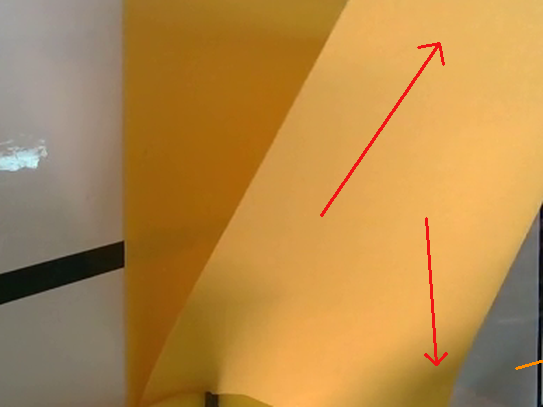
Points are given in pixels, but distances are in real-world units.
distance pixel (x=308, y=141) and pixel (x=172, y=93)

About 1.0 inches.

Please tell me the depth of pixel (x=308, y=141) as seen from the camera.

About 3.7 inches.

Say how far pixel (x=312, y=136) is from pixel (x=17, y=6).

About 1.9 inches.

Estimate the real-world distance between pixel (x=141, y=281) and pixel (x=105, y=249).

About 0.3 inches.

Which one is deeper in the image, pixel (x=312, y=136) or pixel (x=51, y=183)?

Pixel (x=312, y=136).

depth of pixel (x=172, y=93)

About 3.4 inches.

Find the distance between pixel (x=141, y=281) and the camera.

About 3.3 inches.

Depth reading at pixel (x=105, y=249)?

About 3.1 inches.

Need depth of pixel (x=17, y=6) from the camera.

About 2.7 inches.

